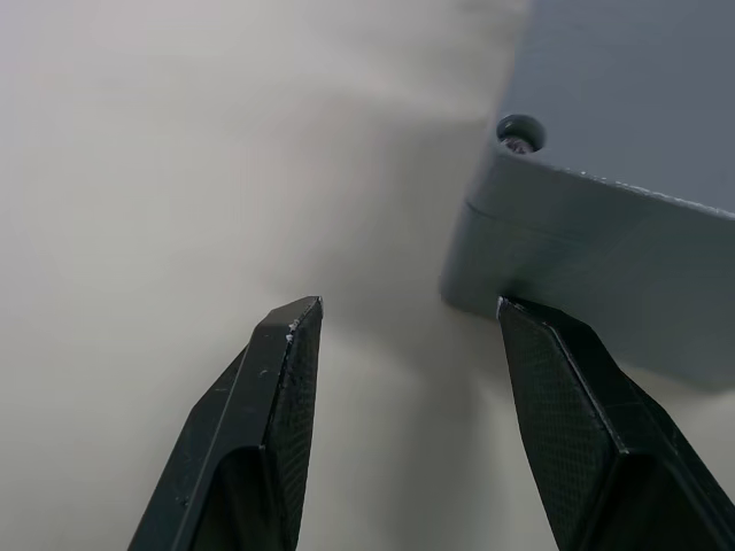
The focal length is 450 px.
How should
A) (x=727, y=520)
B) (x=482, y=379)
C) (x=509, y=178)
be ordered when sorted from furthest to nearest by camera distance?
(x=482, y=379)
(x=509, y=178)
(x=727, y=520)

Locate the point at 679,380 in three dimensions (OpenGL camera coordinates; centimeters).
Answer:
(7.6, -2.6, -10.8)

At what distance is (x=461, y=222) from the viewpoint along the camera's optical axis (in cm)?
8.4

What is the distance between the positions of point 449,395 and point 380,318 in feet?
0.08

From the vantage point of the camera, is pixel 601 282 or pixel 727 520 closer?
pixel 727 520

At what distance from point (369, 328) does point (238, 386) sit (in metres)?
0.05

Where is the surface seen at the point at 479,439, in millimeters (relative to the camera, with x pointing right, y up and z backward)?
(25, -37, -100)

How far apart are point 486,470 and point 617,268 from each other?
0.05m

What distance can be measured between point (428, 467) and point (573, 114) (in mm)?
75

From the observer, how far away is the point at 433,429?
0.333 ft

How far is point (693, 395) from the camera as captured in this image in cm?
10.8

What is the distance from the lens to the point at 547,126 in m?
0.07

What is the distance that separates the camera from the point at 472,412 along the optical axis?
0.339 feet

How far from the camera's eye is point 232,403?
62mm

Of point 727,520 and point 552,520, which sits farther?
point 552,520

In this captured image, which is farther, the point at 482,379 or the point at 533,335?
the point at 482,379

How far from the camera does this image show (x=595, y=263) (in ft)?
0.27

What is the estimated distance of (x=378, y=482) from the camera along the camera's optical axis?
95mm

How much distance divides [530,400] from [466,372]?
3.0cm

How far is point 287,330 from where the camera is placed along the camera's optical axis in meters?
0.07

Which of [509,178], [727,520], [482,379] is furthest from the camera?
[482,379]

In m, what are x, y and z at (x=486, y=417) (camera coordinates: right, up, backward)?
(0.027, -0.033, -0.103)
